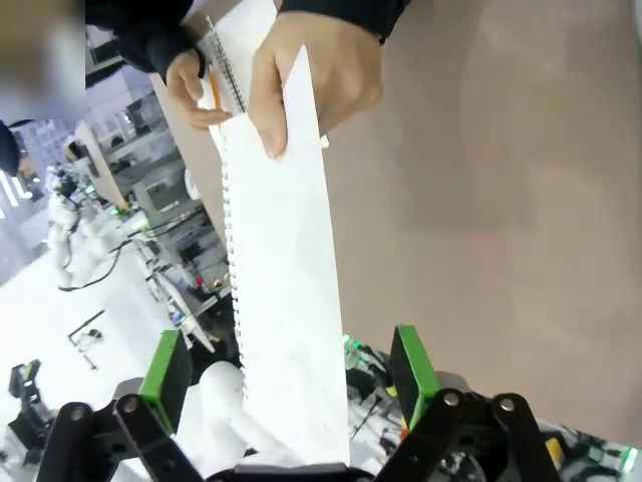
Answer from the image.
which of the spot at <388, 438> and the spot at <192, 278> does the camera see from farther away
the spot at <192, 278>
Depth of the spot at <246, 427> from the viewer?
28.9 inches
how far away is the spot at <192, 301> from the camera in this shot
118.7 inches
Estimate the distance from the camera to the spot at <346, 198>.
17.9 inches
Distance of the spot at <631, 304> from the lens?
8.8 inches
